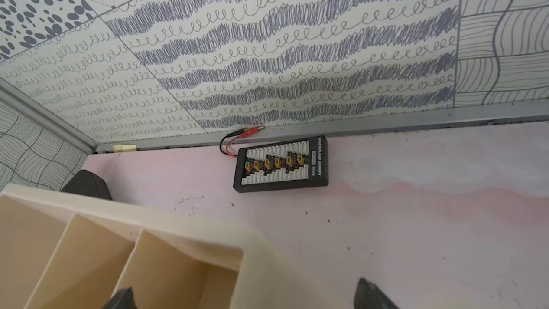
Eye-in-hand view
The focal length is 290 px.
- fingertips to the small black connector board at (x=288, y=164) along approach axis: 29.7 cm
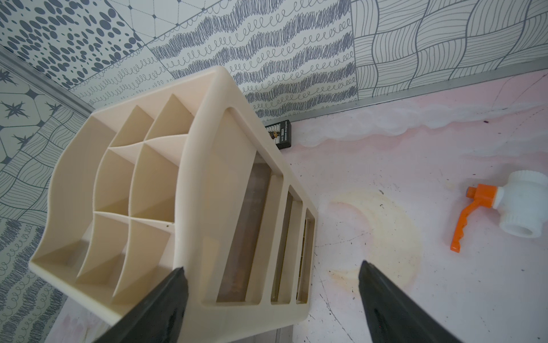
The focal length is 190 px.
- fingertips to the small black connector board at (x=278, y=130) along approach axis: 39.5 cm
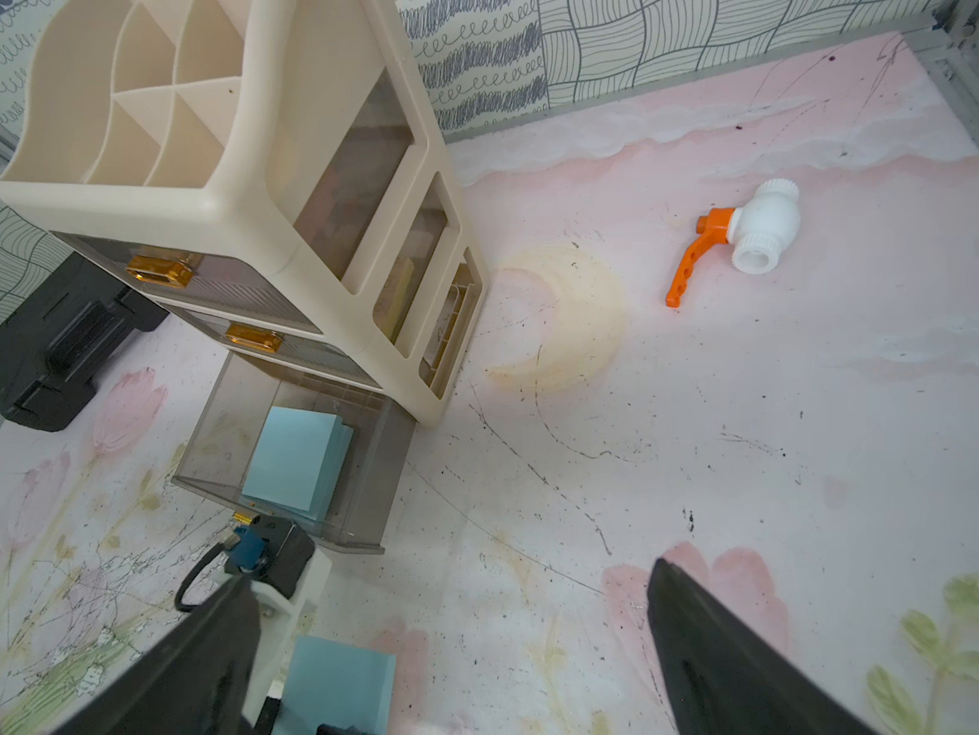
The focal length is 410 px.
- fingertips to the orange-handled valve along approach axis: 29.1 cm
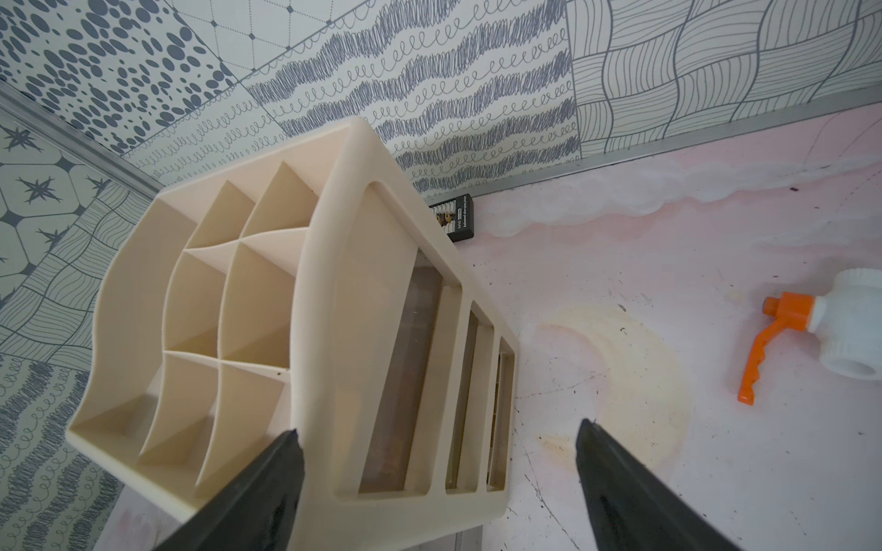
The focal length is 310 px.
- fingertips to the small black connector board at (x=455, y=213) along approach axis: 38.7 cm
